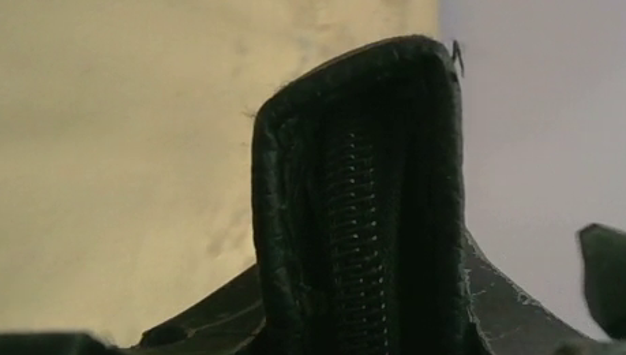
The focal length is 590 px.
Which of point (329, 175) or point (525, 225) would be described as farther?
point (525, 225)

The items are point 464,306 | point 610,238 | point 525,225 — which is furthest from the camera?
point 525,225

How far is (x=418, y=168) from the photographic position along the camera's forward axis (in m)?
0.072

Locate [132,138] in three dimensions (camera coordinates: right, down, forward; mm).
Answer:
(-107, -25, 381)

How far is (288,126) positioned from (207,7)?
38.7 cm

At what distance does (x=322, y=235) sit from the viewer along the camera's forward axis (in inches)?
2.98

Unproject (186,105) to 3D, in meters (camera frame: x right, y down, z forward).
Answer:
(-0.084, -0.050, 0.419)

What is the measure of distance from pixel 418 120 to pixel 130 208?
0.333 meters

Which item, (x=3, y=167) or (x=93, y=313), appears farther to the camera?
(x=93, y=313)

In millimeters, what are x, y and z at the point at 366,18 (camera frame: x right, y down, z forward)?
(60, -178, 646)

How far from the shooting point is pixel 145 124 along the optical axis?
0.389 m

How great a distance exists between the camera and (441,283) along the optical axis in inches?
2.83

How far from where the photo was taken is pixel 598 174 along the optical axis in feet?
2.356

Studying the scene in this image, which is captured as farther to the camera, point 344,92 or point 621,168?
point 621,168

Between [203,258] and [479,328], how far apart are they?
1.212ft

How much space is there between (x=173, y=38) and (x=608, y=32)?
1.931 ft

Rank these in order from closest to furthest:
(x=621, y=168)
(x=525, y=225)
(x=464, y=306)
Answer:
(x=464, y=306)
(x=621, y=168)
(x=525, y=225)

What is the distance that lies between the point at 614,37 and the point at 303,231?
0.782 meters

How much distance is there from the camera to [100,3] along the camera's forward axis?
36.2cm

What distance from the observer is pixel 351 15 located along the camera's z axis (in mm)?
617

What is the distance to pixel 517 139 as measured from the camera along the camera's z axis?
781mm

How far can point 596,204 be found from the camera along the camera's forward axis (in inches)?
28.19

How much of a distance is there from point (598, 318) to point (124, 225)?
0.284 m
